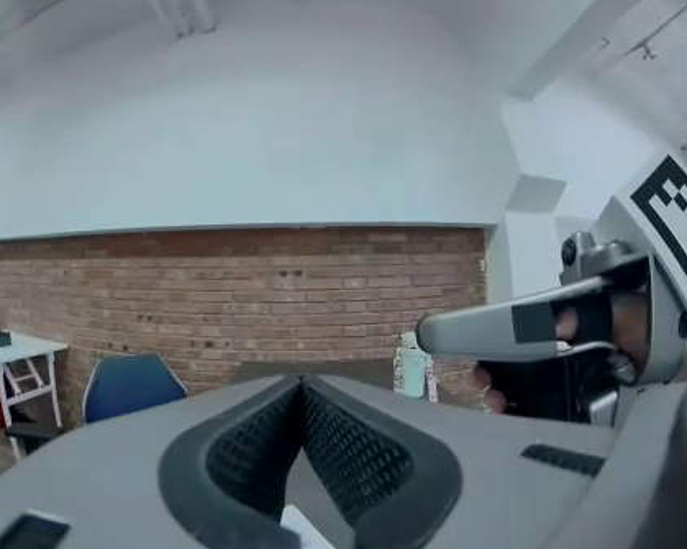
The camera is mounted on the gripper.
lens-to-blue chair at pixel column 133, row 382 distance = 0.8 meters
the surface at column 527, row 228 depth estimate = 1.3 meters
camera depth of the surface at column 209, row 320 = 1.2 meters
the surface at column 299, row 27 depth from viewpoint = 1.2 meters
